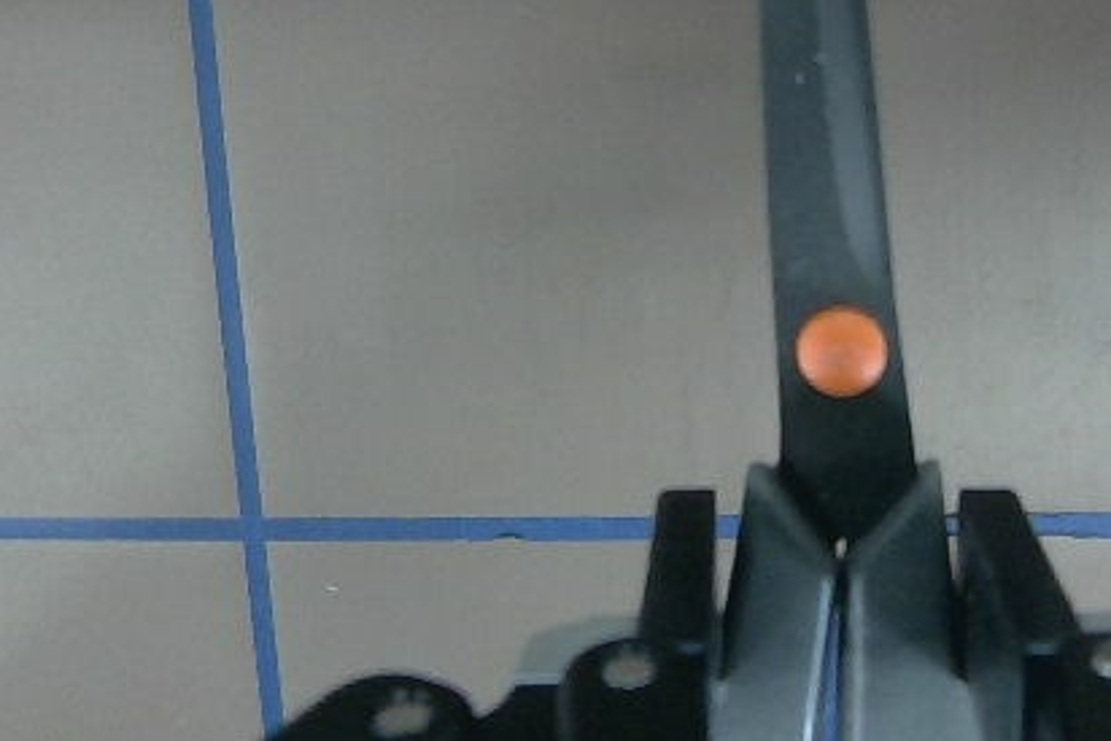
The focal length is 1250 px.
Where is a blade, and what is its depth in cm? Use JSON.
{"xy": [848, 456], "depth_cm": 14.5}
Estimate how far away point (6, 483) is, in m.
0.536
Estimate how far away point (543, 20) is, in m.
0.492
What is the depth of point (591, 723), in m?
0.107
